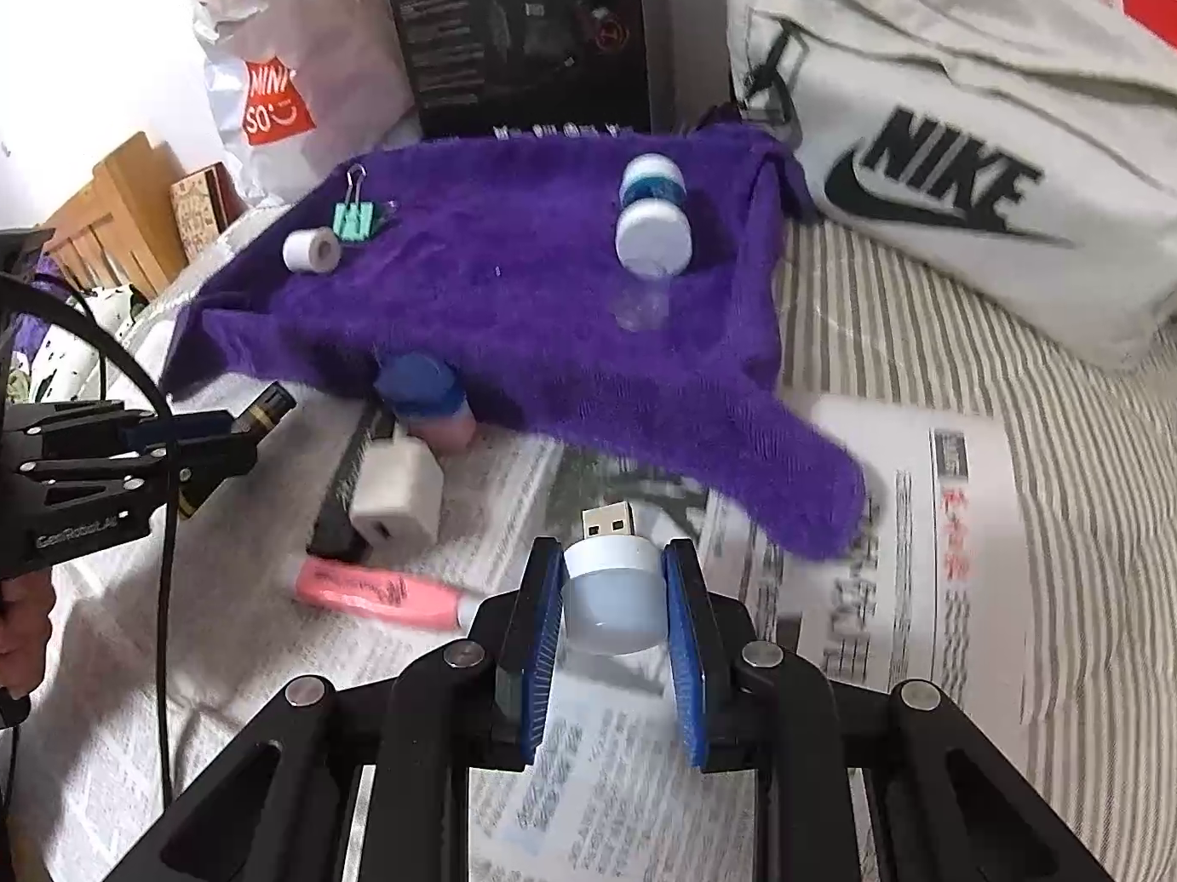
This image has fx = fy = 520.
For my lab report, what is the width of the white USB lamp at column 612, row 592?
2.1 cm
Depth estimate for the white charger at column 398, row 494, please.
15.8 cm
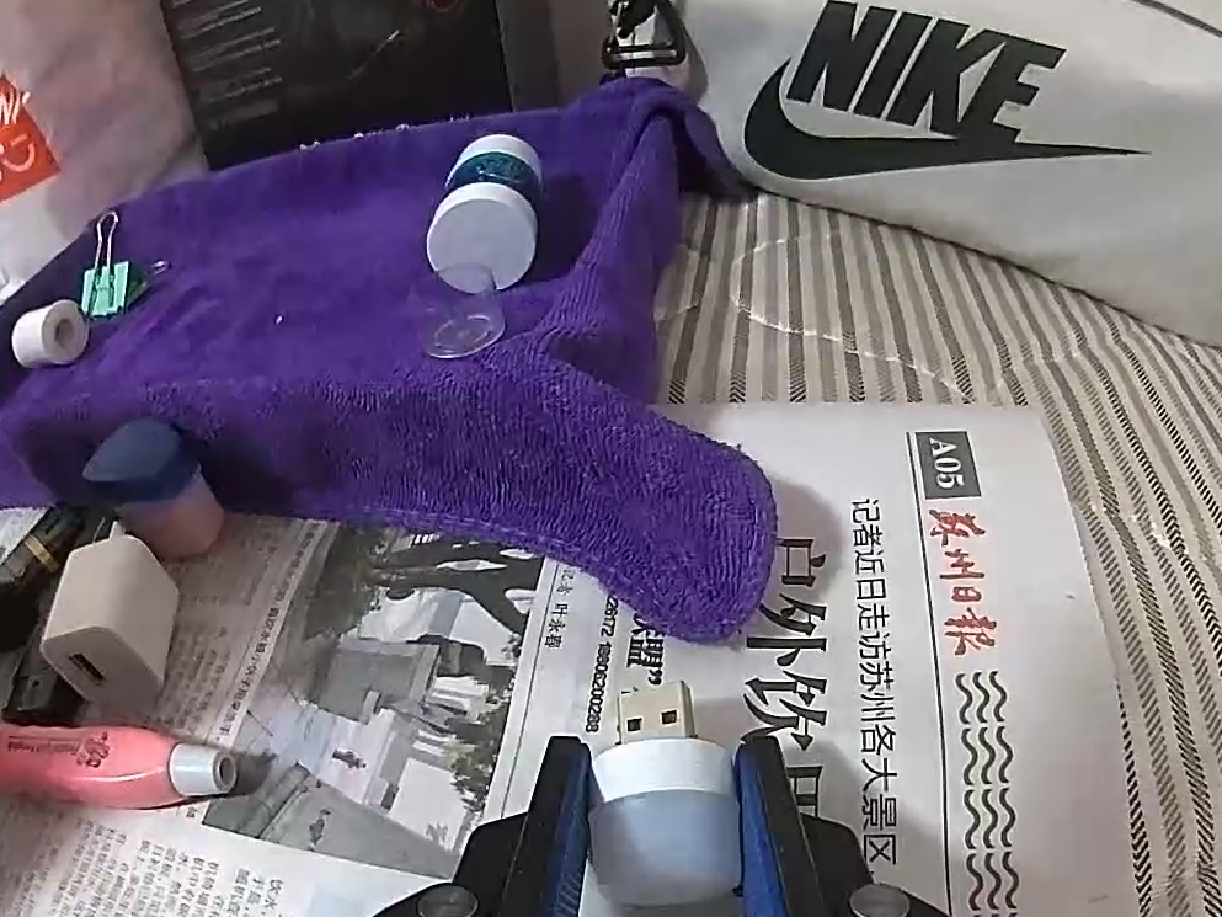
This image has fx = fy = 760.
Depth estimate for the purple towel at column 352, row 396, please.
15.1 cm
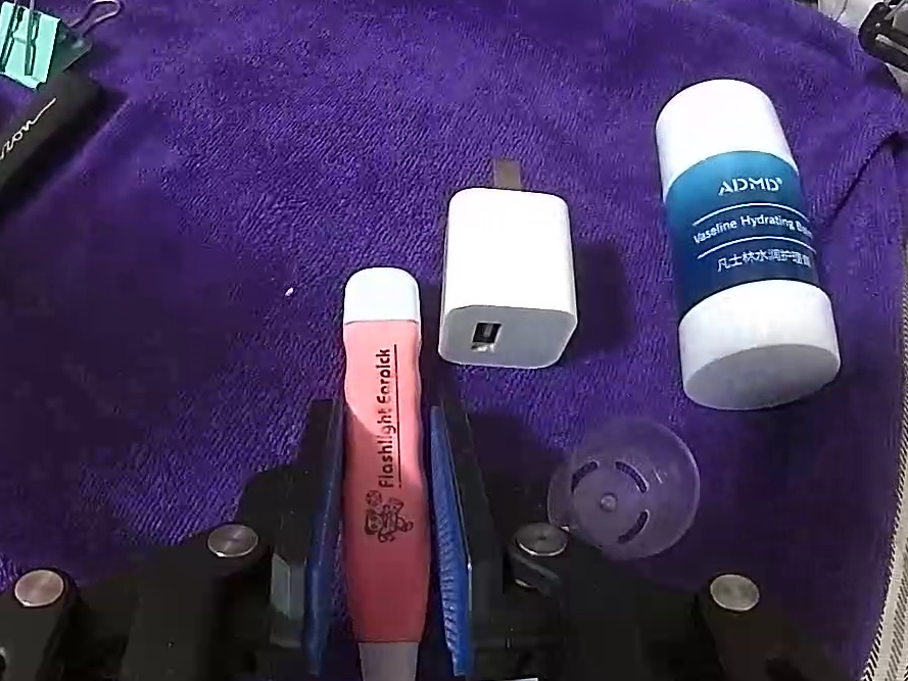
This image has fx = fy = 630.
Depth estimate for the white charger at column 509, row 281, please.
11.8 cm
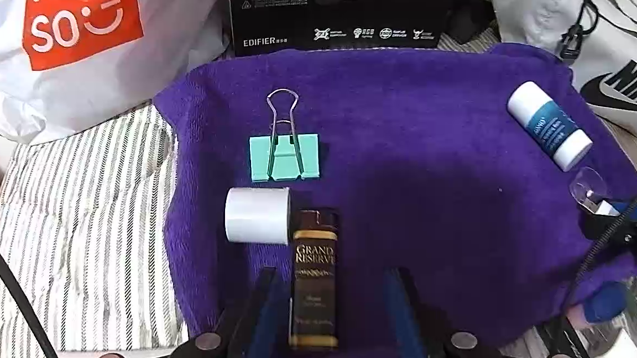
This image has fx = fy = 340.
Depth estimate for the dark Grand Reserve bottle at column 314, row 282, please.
16.0 cm
